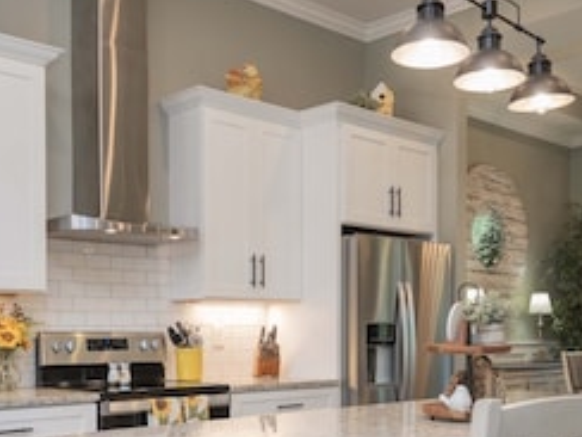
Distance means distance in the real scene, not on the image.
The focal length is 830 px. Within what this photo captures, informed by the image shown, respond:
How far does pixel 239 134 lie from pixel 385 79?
1473 millimetres

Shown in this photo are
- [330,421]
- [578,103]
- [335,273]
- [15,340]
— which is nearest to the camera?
[330,421]

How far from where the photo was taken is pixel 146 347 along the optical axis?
4486 millimetres

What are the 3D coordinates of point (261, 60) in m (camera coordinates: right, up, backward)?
(-0.17, 0.95, -5.34)

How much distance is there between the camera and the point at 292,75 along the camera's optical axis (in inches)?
216

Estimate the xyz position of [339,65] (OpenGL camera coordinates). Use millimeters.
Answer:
(343, 1008, -5802)

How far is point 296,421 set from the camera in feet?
8.03

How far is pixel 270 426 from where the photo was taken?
234cm

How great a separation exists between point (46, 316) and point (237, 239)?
3.66ft

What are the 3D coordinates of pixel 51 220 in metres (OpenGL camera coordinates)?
(-1.16, -0.03, -4.15)

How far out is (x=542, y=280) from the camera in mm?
7574

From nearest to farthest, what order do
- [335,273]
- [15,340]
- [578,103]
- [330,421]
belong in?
[330,421] → [15,340] → [335,273] → [578,103]

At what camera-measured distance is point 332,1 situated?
18.1ft

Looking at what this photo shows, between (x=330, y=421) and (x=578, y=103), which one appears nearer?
(x=330, y=421)

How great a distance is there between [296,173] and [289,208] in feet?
0.74

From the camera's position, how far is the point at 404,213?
519 cm

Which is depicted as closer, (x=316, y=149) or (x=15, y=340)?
(x=15, y=340)

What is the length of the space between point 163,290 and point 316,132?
1.29 metres

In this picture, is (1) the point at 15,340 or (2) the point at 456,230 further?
(2) the point at 456,230

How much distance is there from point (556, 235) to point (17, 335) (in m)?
5.45

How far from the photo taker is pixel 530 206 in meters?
7.53

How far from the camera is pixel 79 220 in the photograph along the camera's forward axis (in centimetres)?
408

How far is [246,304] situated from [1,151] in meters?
1.78
